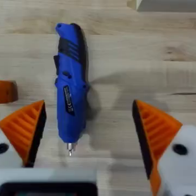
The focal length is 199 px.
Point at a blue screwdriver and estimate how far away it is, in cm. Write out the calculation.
Location: (71, 81)
Endpoints: (70, 24), (73, 149)
Span in the image = sqrt((73 - 70)^2 + (149 - 24)^2) = 125 px
True span ≈ 21.8 cm
Distance = focal length * true span / span in the image = 199 * 21.8 / 125 = 34.7 cm
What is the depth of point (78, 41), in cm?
33.4
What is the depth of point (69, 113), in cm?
32.4
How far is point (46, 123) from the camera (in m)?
0.370
